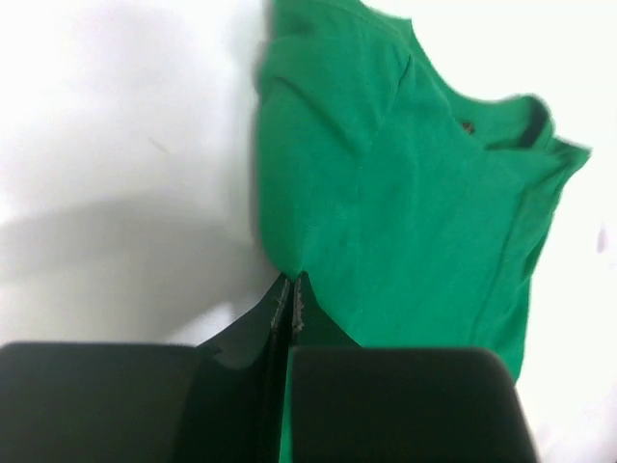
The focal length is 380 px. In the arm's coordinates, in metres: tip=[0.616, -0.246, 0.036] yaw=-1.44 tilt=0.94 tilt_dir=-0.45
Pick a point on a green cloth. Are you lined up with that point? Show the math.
Green cloth: pixel (415, 193)
Spot straight below the gripper: (285, 274)
Error right in the picture ≈ 0.078 m
Error up in the picture ≈ 0.032 m
Picture right, in the arm's axes = (cos(yaw), sin(yaw)) = (cos(-1.44), sin(-1.44)) = (0.130, -0.991)
Picture up, in the arm's axes = (-sin(yaw), cos(yaw)) = (0.991, 0.130)
Move = error right × picture right + error up × picture up = 0.078 × (0.130, -0.991) + 0.032 × (0.991, 0.130) = (0.042, -0.073) m
Target = tip + move = (0.616, -0.246) + (0.042, -0.073) = (0.658, -0.319) m
Length of the move = √(0.042² + (-0.073)²) = 0.084 m
Lined up (within 0.02 m)? 0.084 ≥ 0.02, so no
